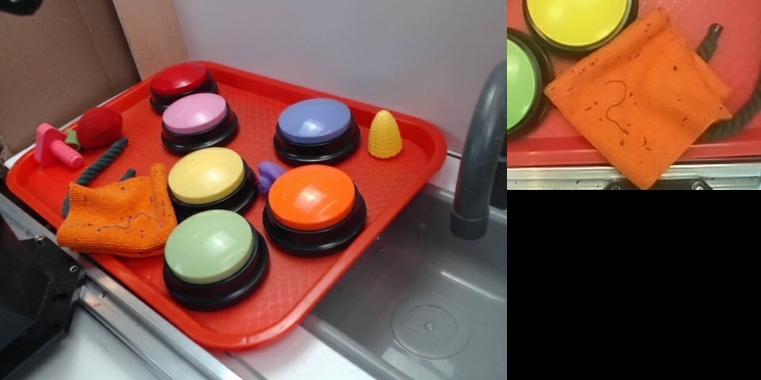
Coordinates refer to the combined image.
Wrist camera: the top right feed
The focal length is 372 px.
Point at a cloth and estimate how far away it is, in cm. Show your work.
Position in the image: (638, 92)
Endpoints: (590, 143), (698, 53)
Size in the image = √((698 − 590)² + (143 − 53)²) = 141 px
True size ≈ 10.2 cm
Depth = focal length × true size / size in the image = 372 × 10.2 / 141 = 26.9 cm
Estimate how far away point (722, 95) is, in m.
0.27
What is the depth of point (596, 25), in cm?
25.4
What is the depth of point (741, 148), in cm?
27.7
